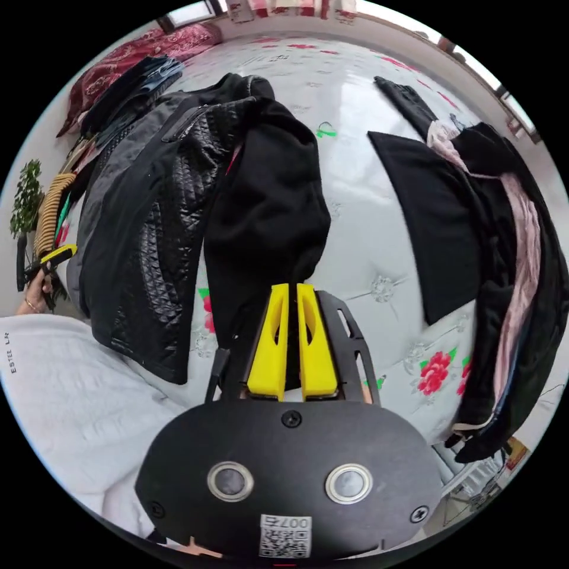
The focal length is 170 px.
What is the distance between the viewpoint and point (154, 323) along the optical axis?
0.184m

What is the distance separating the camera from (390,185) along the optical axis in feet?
0.608

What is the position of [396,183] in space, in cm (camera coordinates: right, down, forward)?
(16.1, -15.6, 18.1)

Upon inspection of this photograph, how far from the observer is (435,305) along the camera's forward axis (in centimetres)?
18.1

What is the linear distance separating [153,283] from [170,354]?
0.098m

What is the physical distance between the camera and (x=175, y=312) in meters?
0.186

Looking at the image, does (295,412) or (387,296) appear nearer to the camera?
(295,412)

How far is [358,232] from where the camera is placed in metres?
0.186

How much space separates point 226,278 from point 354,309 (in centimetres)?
15.4

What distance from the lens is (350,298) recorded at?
187mm

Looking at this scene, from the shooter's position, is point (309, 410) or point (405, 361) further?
point (405, 361)

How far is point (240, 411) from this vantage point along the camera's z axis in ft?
0.150

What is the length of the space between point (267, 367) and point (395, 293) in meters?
0.191

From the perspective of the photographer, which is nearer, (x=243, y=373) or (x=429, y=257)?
(x=243, y=373)

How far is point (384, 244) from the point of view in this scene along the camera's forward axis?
0.185m

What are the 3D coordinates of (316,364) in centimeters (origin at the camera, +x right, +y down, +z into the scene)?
(1.3, 3.2, 6.7)

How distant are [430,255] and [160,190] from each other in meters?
0.402

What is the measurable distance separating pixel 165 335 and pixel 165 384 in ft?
0.291

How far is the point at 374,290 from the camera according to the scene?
186 millimetres

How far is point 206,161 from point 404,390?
43.5cm

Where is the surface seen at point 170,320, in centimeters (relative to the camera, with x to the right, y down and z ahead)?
(-15.1, 3.9, 18.5)
